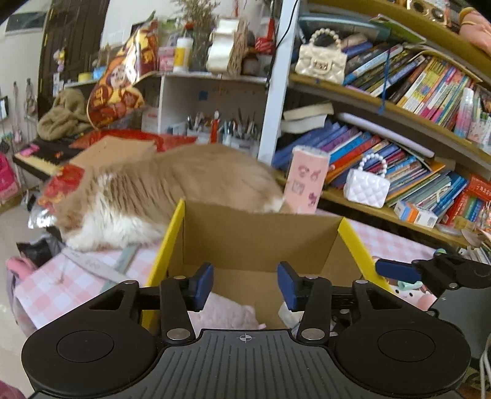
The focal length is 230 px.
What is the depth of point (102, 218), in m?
0.332
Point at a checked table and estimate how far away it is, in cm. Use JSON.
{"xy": [61, 288], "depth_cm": 24.2}
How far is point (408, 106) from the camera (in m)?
0.464
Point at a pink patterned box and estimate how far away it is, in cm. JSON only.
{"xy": [305, 181], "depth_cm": 47.0}
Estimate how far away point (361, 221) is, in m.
0.600
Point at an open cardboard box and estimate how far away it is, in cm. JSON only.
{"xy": [258, 239], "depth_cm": 32.8}
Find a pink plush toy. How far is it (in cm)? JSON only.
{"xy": [224, 313], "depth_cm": 20.3}
